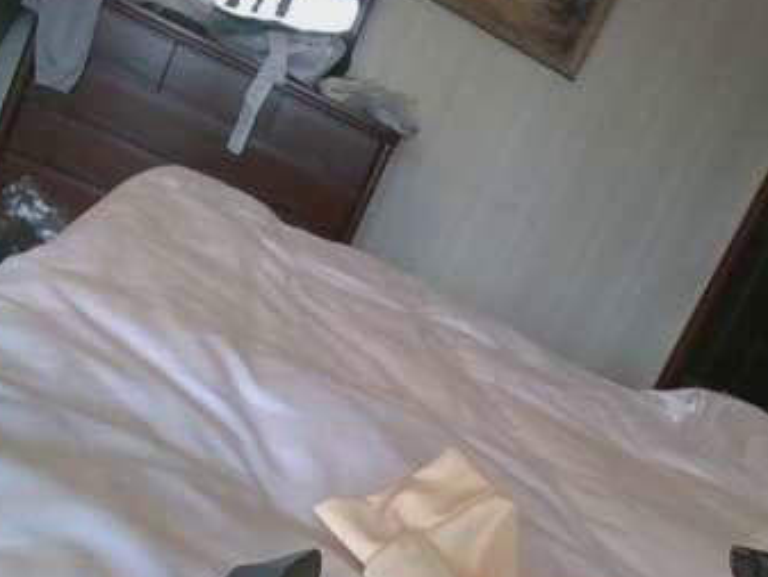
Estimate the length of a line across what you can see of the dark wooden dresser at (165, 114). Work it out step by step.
Physical span ≈ 120.9 cm
Edges: (8, 96), (396, 141)
Apparent span = sqrt((396 - 8)^2 + (141 - 96)^2) = 391 px
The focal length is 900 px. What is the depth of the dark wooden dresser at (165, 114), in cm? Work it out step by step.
Depth = focal length * physical span / apparent span = 900 * 120.9 / 391 = 278.3 cm
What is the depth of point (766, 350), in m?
3.78
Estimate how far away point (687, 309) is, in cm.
399.4
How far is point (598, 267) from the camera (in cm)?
385.5
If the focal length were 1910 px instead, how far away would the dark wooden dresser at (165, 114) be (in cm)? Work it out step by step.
Depth = focal length * physical span / apparent span = 1910 * 120.9 / 391 = 590.6 cm
